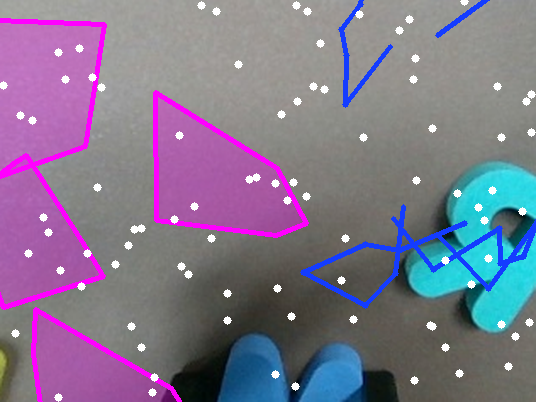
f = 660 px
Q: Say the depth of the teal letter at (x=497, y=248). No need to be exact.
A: 137 millimetres
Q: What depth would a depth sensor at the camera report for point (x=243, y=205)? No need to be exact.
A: 148 millimetres
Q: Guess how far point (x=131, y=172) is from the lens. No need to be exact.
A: 149 millimetres
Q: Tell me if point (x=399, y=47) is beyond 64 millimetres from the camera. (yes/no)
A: yes
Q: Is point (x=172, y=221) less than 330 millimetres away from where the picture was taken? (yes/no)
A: yes
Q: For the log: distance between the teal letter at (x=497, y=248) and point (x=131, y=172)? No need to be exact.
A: 81 millimetres
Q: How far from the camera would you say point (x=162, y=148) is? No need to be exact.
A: 146 millimetres
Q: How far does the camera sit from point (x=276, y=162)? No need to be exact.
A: 145 millimetres
